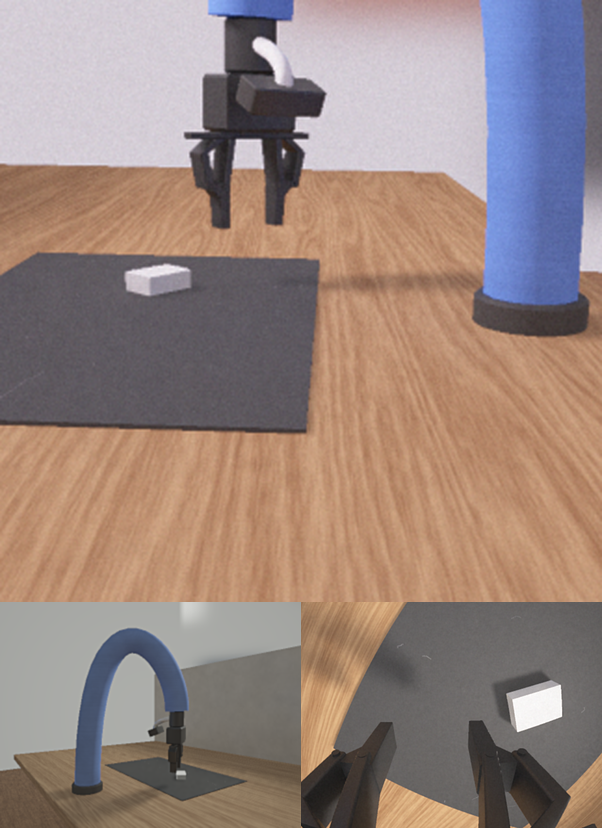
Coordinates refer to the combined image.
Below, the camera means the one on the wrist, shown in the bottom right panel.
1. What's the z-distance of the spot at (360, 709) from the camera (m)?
Its depth is about 0.162 m.
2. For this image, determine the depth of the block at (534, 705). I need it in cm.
15.2 cm from the camera.
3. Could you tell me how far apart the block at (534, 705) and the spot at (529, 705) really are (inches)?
Around 0.2 in, point to point.
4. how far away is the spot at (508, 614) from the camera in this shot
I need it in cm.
The spot at (508, 614) sits about 13.6 cm away.
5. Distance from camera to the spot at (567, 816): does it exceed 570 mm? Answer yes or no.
No
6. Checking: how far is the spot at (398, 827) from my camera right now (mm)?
Around 242 mm.
